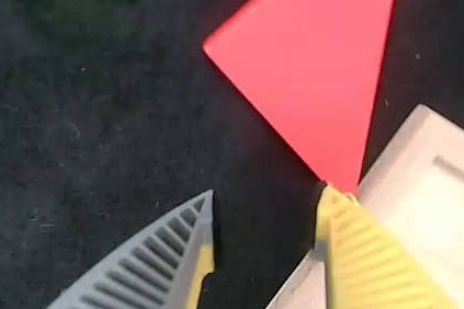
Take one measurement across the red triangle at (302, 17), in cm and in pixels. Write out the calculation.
Physical size ≈ 4.4 cm
Edge pixels: (243, 6), (386, 34)
Size in the image = √((386 - 243)² + (34 - 6)²) = 146 px
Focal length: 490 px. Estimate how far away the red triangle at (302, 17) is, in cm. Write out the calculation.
Distance from the camera = focal length · physical size / size in the image = 490 · 4.4 / 146 = 14.8 cm
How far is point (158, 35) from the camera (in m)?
0.148
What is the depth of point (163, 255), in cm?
10.6
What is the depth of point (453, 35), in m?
0.158
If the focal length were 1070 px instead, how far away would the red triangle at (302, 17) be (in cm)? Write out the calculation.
Distance from the camera = focal length · physical size / size in the image = 1070 · 4.4 / 146 = 32.2 cm
